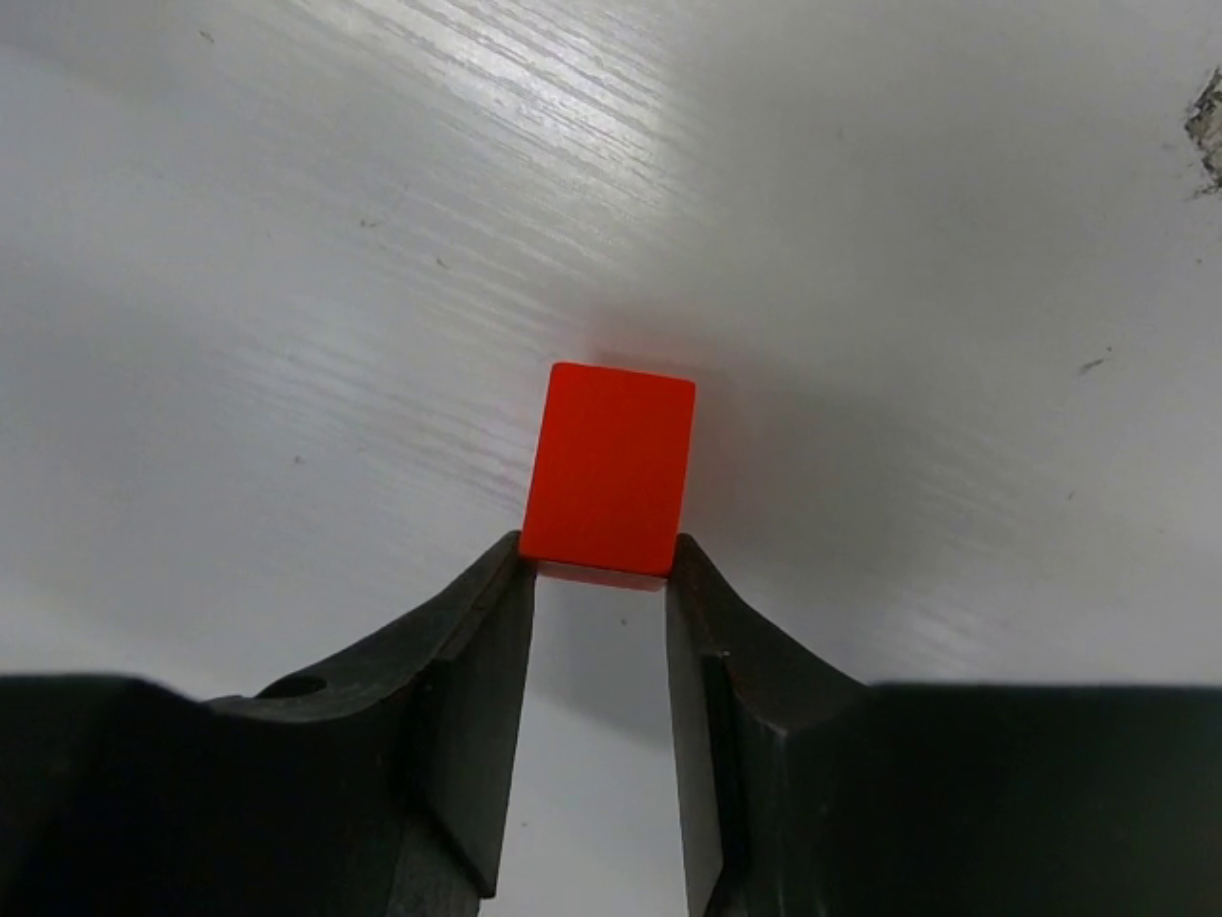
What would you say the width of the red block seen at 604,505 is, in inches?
1.0 in
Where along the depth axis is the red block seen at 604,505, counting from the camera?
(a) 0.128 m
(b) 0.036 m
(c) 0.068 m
a
